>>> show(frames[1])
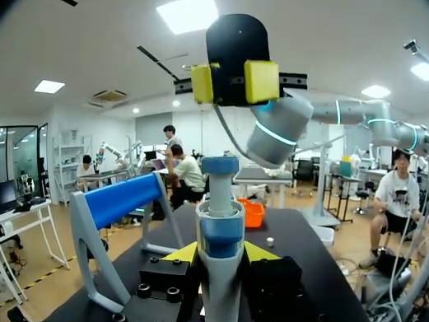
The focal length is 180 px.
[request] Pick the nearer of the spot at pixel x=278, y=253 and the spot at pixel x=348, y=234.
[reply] the spot at pixel x=278, y=253
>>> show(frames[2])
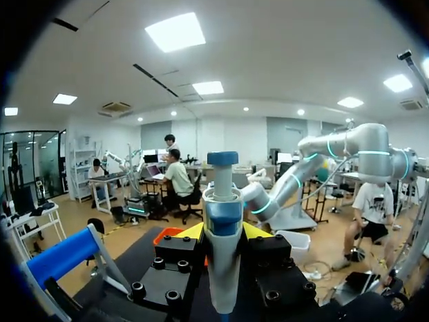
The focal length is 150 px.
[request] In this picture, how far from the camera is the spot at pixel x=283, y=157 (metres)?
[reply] approx. 4.79 m
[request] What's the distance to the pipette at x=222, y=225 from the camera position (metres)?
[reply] approx. 0.08 m
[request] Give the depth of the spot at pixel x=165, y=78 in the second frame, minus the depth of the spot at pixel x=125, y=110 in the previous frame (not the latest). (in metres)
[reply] -2.56 m
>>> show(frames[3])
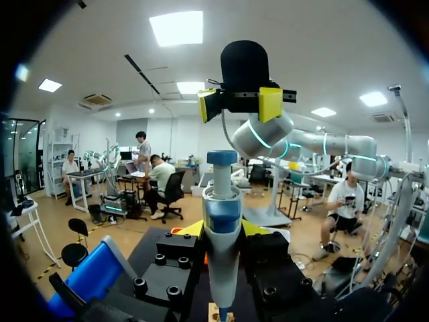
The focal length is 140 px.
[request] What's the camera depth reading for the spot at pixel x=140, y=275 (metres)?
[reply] approx. 0.33 m
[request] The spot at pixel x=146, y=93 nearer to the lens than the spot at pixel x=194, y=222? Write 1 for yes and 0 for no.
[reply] 0
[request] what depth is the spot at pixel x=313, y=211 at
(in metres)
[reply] approx. 2.78 m
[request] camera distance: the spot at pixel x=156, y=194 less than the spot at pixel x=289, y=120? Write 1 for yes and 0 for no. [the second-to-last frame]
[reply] 1
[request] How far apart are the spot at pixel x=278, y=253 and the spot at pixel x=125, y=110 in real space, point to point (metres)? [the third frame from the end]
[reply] approx. 5.76 m
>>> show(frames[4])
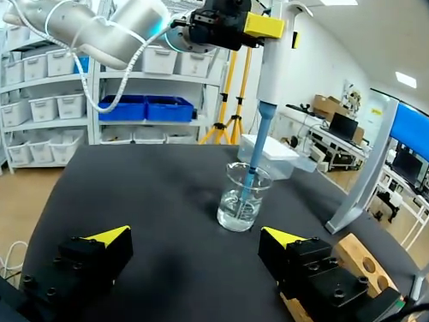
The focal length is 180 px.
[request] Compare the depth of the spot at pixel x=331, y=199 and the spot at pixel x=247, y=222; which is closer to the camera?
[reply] the spot at pixel x=247, y=222
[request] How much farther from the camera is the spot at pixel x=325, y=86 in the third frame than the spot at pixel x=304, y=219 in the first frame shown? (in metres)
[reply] 1.10 m
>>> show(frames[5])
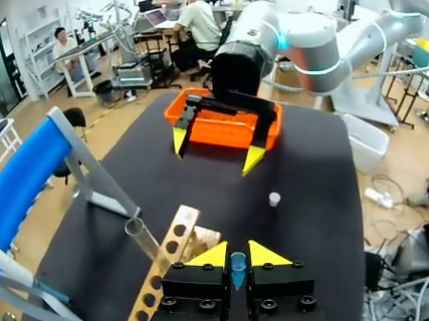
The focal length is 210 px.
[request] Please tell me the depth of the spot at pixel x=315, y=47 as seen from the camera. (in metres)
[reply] approx. 0.30 m
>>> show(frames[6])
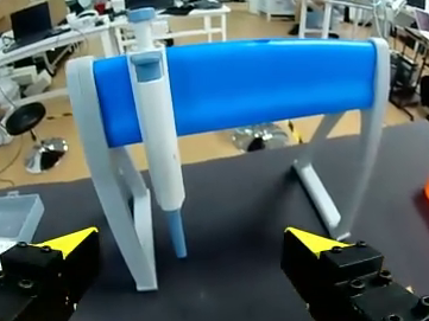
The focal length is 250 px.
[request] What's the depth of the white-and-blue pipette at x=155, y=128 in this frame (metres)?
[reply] approx. 0.16 m
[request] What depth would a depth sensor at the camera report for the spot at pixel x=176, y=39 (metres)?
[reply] approx. 3.09 m
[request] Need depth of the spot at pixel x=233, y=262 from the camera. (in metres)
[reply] approx. 0.33 m
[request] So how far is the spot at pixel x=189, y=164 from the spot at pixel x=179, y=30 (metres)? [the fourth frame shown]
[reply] approx. 0.29 m
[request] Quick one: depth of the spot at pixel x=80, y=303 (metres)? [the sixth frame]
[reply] approx. 0.27 m
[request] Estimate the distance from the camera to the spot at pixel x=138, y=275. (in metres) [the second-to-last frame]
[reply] approx. 0.35 m
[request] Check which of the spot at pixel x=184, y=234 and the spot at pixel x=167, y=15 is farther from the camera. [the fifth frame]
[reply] the spot at pixel x=167, y=15
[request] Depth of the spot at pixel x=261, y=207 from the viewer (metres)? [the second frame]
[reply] approx. 0.54 m
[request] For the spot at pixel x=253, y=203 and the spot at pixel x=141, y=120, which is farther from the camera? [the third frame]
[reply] the spot at pixel x=141, y=120
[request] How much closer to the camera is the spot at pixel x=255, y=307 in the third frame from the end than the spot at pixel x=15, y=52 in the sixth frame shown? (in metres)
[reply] 1.03 m
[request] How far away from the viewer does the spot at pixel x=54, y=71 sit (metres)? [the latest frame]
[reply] approx. 2.50 m
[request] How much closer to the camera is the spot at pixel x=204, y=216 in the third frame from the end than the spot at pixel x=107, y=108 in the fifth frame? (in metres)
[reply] 2.09 m
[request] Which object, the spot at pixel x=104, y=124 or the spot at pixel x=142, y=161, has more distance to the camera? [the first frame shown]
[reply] the spot at pixel x=104, y=124
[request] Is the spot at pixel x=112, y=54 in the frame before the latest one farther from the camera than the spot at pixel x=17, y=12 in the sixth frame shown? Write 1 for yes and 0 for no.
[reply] 1
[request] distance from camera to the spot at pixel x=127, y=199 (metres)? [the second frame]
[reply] approx. 2.46 m
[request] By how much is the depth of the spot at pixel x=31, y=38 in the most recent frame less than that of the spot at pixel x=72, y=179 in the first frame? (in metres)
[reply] 2.07 m
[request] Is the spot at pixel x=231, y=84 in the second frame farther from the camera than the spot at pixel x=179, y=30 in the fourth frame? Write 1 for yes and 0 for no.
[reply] 1
